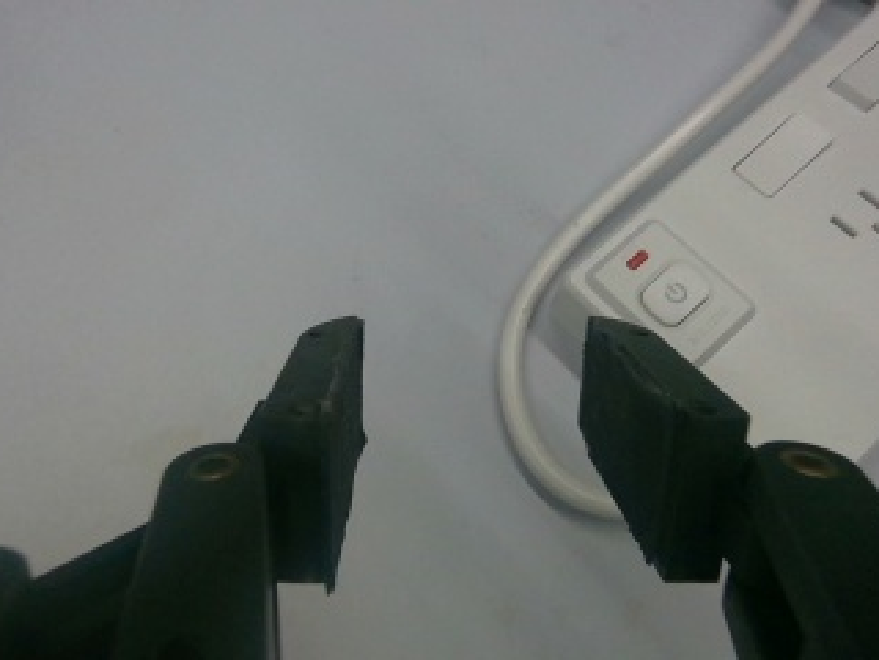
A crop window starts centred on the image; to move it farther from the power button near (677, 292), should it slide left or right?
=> left
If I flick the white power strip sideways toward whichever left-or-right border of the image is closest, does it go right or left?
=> right
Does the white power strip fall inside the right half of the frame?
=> yes
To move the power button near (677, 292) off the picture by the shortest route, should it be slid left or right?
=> right
